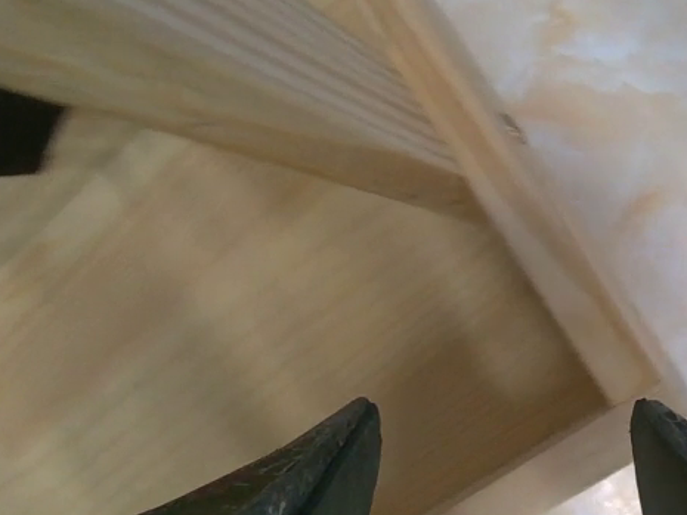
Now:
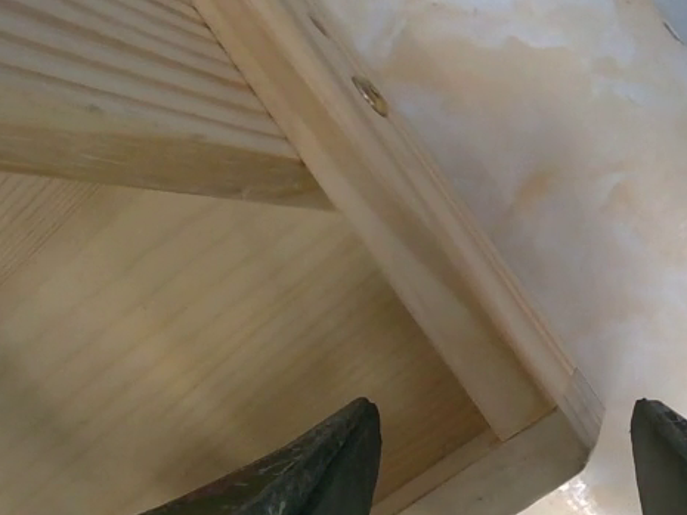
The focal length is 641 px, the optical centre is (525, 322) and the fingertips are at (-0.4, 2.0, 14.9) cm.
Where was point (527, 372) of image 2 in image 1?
[636, 351]
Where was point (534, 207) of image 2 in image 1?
[639, 224]
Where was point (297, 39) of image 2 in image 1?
[463, 80]
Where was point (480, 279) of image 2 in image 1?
[600, 275]
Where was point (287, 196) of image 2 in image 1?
[451, 204]
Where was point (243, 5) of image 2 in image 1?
[424, 56]
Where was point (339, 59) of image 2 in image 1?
[487, 98]
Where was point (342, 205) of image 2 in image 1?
[492, 212]
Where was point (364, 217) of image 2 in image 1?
[510, 221]
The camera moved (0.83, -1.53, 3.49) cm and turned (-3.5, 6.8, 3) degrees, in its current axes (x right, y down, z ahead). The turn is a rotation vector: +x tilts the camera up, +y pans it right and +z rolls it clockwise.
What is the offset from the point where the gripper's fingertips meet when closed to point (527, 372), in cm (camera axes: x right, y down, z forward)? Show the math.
Match in image 1: (636, 351)
Lens distortion: small
With the camera's turn undone = (636, 351) rotated by (3.5, -6.8, -3) degrees = (559, 308)
Disparity in y = 308 - 372 = -64 px
Pixels from centre = 308 - 322 = -14 px
Depth = (focal length × move down - pixels from centre × move ahead) / disparity = (641 × (-1.53) - (-14) × 3.49) / (-64) = (-980.73 - (-48.86)) / (-64) = -931.87 / (-64) = 14.6 cm
Right of the camera = (x - centre x) × depth / focal length = (527 - 525) × 14.6 / 641 = 0.0 cm
Down from the camera = (y - centre y) × depth / focal length = (372 - 322) × 14.6 / 641 = 1.1 cm
From the fingertips = (right, down, depth) - fingertips = (0.0, 1.1, 14.6) - (-0.4, 2.0, 14.9) = (0.4, -0.9, -0.3) cm
Would closing now pinch that exact spot? yes
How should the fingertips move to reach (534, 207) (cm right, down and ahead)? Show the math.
Match in image 1: (639, 224)
Lens distortion: small
With the camera's turn undone = (639, 224) rotated by (3.5, -6.8, -3) degrees = (556, 181)
Disparity in y = 181 - 207 = -26 px
Pixels from centre = 181 - 322 = -141 px
Depth = (focal length × move down - pixels from centre × move ahead) / disparity = (641 × (-1.53) - (-141) × 3.49) / (-26) = (-980.73 - (-492.09)) / (-26) = -488.64 / (-26) = 18.8 cm
Right of the camera = (x - centre x) × depth / focal length = (534 - 525) × 18.8 / 641 = 0.3 cm
Down from the camera = (y - centre y) × depth / focal length = (207 - 322) × 18.8 / 641 = -3.4 cm
From the fingertips = (right, down, depth) - fingertips = (0.3, -3.4, 18.8) - (-0.4, 2.0, 14.9) = (0.7, -5.4, 3.9) cm
Would closing now pinch that exact spot? no
